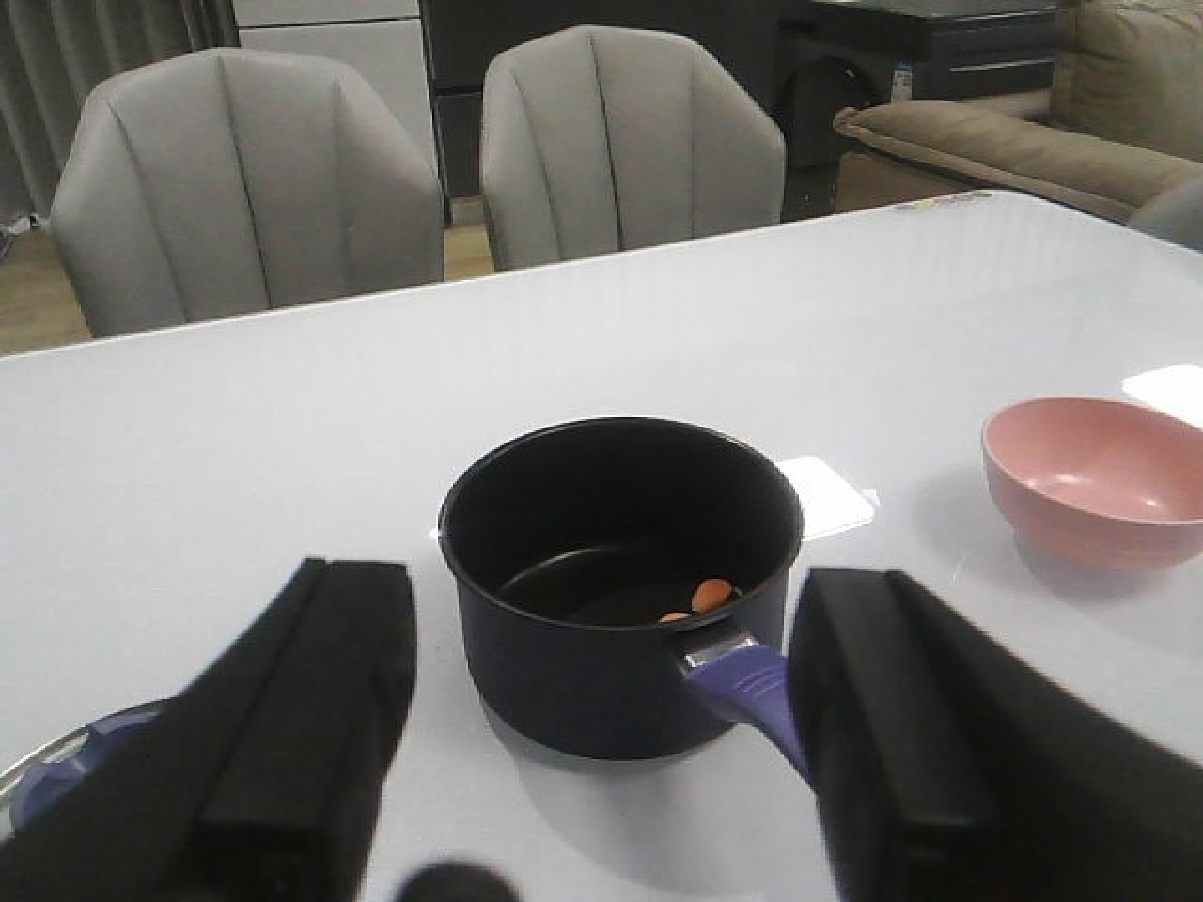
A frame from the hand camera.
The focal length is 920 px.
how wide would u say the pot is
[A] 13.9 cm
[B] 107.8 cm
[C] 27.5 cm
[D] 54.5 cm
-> [A]
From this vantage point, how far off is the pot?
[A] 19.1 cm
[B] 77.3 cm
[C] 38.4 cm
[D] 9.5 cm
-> [C]
